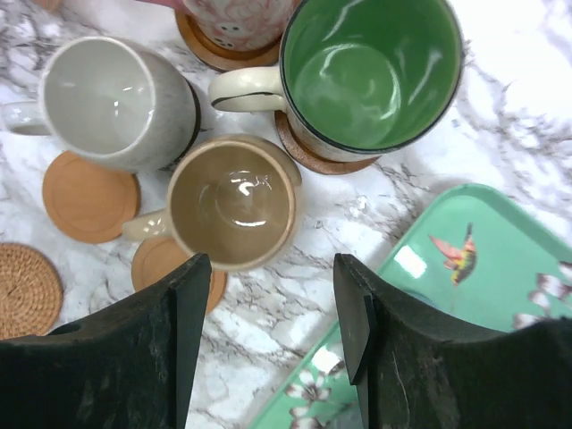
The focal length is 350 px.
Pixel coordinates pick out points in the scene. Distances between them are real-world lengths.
distance between the point at 247,203 and the point at 197,228 ... 6.9 centimetres.
depth order the point at 247,203 vs the point at 156,412 - farther ... The point at 247,203.
Euclidean distance the point at 256,354 to the point at 156,412 ... 27.1 centimetres.
the point at 225,197 vs the point at 197,228 nearer ... The point at 197,228.
depth at the point at 256,354 ... 34.2 centimetres.
camera depth of the point at 117,27 ... 31.0 centimetres.
the point at 466,130 distance from viewpoint ... 31.4 centimetres.
